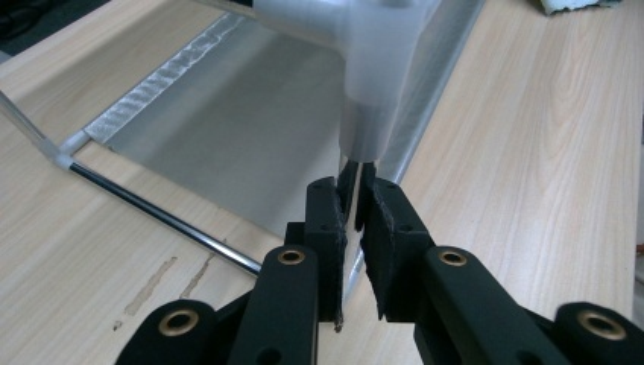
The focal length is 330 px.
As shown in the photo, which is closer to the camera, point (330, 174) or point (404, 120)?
point (330, 174)

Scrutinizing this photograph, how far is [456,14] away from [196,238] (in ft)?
1.281

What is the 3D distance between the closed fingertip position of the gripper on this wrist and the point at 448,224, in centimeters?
16.6

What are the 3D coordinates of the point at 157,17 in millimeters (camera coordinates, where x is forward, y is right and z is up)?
(402, -203, 203)

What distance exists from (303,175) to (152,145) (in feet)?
0.458

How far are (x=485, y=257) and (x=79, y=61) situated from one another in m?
0.442

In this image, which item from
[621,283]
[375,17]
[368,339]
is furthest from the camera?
[621,283]

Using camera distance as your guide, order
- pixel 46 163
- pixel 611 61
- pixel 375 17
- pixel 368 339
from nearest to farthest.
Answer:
pixel 375 17 < pixel 368 339 < pixel 46 163 < pixel 611 61

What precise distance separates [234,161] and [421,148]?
0.164m

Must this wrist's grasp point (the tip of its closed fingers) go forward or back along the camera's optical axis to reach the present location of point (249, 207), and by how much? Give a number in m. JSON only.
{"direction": "forward", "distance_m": 0.147}

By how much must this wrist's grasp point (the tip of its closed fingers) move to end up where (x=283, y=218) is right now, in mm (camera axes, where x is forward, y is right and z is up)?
(141, -40, -20)

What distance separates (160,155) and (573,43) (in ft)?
1.498

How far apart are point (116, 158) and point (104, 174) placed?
0.017m

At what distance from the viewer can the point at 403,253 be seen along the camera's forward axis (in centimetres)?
7.6

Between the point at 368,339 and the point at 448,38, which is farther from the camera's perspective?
the point at 448,38

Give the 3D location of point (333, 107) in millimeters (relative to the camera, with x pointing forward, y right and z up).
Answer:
(319, 11, 73)

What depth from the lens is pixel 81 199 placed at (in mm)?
263

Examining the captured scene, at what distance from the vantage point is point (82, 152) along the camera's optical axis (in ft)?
0.951

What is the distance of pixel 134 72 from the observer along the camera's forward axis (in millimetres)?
348

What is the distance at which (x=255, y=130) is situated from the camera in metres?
0.304

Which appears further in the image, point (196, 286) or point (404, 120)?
point (404, 120)

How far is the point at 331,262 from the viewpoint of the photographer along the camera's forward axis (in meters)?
0.079

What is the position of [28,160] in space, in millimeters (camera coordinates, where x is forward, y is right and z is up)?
(285, -256, 19)

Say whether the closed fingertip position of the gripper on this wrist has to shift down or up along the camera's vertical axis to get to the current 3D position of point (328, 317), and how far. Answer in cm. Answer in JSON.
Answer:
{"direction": "down", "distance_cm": 2.6}

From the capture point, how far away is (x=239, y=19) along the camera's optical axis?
0.397 m

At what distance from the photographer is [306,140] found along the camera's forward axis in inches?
11.68

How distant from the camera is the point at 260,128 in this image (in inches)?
11.98
